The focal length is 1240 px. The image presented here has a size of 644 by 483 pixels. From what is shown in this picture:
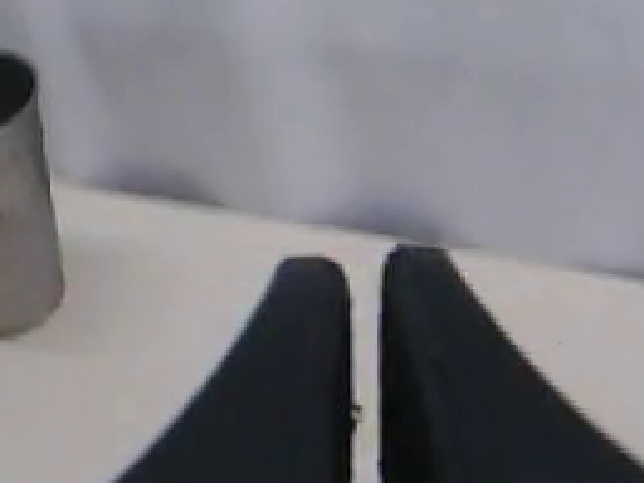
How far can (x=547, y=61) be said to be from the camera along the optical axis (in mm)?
655

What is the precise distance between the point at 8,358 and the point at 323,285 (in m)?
0.640

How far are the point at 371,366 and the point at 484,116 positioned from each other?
0.581 meters

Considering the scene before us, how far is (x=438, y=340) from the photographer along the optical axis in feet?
0.319

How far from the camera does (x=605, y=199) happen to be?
2.309 feet

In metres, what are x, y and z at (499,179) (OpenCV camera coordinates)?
(0.102, -0.035, 0.718)

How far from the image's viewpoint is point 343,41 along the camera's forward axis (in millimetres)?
690

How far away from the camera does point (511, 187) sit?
2.361 feet

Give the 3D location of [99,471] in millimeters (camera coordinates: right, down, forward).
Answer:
(-113, 115, 657)

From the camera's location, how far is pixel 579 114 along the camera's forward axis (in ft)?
2.202

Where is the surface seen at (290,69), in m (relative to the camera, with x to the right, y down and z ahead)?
(-0.018, -0.100, 0.716)

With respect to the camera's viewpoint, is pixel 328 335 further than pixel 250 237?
No

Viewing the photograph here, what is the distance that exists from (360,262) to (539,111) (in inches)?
5.85

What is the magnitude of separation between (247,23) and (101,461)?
24.9 centimetres

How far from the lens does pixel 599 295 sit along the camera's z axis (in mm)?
720

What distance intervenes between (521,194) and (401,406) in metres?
0.632

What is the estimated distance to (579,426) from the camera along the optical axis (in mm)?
85

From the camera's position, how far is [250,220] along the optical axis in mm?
789
